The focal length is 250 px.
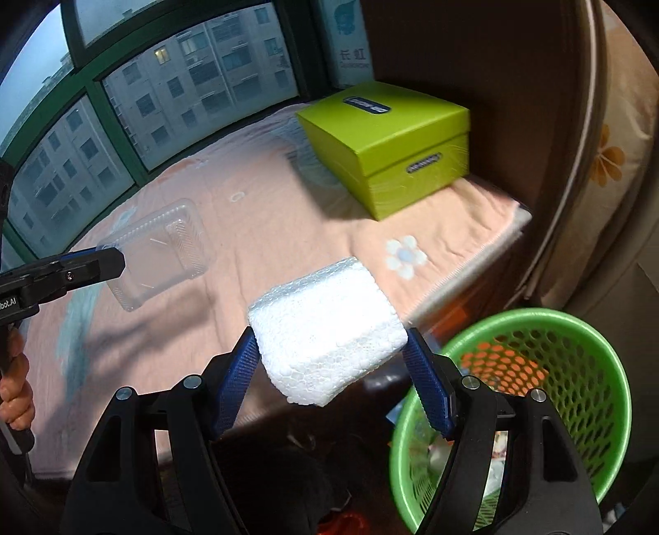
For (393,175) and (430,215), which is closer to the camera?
(393,175)

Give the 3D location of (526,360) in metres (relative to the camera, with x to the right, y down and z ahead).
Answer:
(0.253, 0.122, 0.239)

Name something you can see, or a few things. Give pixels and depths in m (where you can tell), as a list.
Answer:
- green trash basket (577,329)
- white foam block (325,325): 0.106 m

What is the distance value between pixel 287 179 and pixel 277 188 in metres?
0.02

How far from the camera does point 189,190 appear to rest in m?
0.45

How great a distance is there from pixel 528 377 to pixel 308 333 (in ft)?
1.14

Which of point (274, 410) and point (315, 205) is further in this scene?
point (315, 205)

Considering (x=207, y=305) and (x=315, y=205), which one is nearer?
(x=207, y=305)

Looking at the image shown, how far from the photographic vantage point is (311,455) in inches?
13.00

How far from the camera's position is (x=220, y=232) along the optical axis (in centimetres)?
31.8

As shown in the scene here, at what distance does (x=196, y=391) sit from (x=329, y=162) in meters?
0.31

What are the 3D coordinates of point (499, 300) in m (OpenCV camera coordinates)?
(0.300, 0.062, 0.380)

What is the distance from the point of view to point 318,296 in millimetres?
115

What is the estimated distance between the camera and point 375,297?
0.11 metres

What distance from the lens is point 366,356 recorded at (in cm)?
10.2

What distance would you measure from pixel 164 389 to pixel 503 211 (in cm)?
39.5

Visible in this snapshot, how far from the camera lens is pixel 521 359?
0.24 m

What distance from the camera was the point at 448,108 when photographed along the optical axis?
0.20m
